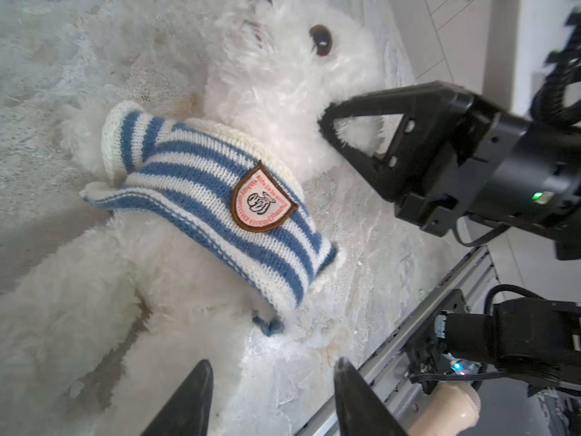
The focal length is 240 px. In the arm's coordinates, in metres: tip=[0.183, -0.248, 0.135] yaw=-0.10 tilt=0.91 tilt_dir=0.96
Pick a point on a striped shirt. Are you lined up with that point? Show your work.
Striped shirt: at (200, 196)
Going straight down, the gripper lands at: (186, 341)
Gap right in the picture ≈ -0.024 m (measured in the arm's xy plane; from this camera angle, the point appears right of the landing spot)
Gap up in the picture ≈ 0.074 m
Picture right, in the arm's axes = (cos(yaw), sin(yaw)) = (cos(-0.10), sin(-0.10)) = (0.995, -0.100)
Picture up, in the arm's axes = (-sin(yaw), cos(yaw)) = (0.100, 0.995)
Move = gap right × picture right + gap up × picture up = -0.024 × (0.995, -0.100) + 0.074 × (0.100, 0.995) = (-0.016, 0.076) m
New position = tip + move = (0.183, -0.248) + (-0.016, 0.076) = (0.167, -0.172) m
Length of the move = √((-0.016)² + 0.076²) = 0.078 m
Lined up (within 0.02 m)? 0.078 ≥ 0.02, so no
